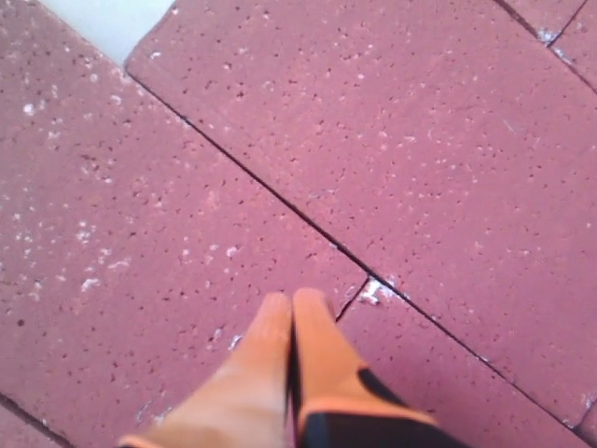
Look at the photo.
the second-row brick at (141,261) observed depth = 17.1 cm
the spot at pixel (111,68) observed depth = 16.9 cm
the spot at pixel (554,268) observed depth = 19.5 cm
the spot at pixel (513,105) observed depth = 19.1 cm
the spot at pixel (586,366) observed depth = 19.8 cm
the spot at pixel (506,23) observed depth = 18.9 cm
